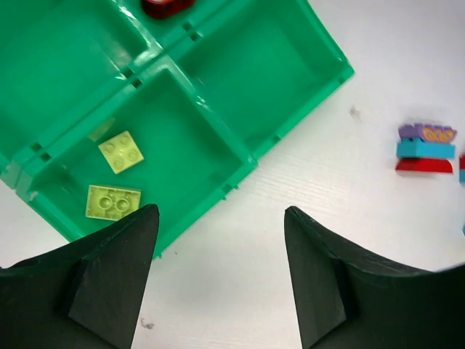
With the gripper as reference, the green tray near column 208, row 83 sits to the left.
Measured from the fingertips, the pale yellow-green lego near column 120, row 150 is sixteen centimetres away.
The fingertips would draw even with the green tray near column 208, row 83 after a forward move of twenty centimetres.
